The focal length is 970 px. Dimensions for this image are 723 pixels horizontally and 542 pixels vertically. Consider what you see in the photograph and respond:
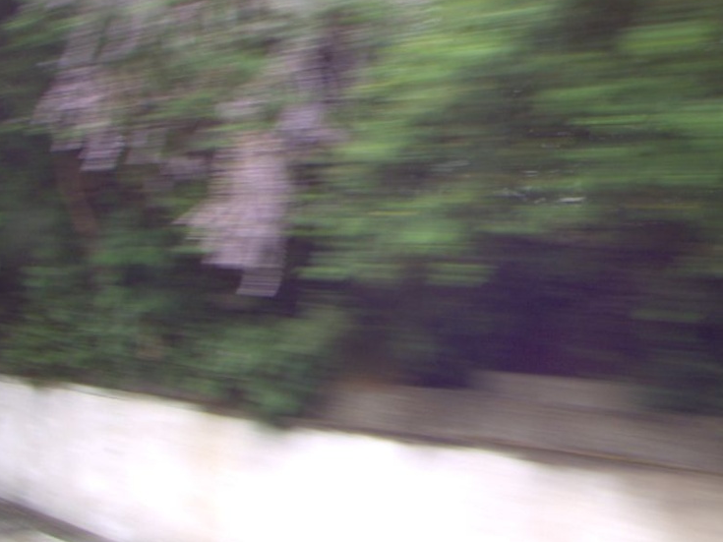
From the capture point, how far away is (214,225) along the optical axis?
5.37 m

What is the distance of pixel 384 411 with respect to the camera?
5.77 metres

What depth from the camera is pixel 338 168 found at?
582 cm

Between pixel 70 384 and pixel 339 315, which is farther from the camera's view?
pixel 70 384

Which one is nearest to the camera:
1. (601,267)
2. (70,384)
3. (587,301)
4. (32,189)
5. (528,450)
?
(528,450)

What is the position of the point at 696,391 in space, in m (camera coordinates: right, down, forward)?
(1.79, 0.60, 4.97)

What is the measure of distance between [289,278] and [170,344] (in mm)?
1154

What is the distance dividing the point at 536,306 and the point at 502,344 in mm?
365

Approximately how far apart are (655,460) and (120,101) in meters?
3.50

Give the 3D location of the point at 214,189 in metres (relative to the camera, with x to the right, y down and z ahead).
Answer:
(-0.88, -0.46, 6.28)

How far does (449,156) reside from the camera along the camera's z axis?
4723 millimetres

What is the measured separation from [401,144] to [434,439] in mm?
1506

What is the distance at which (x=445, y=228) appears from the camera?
4.63 metres

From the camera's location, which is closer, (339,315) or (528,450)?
(528,450)

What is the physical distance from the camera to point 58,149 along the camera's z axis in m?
6.91

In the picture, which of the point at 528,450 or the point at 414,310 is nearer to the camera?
the point at 528,450

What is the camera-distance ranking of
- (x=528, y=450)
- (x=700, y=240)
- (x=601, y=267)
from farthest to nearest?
(x=601, y=267) → (x=528, y=450) → (x=700, y=240)

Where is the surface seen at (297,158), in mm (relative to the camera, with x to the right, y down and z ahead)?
(-371, -655, 6295)

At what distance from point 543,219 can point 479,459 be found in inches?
55.2

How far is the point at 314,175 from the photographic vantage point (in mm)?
6338

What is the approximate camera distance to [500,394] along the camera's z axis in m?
5.27

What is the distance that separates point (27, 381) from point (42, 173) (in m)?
1.97

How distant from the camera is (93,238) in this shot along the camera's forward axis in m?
7.17
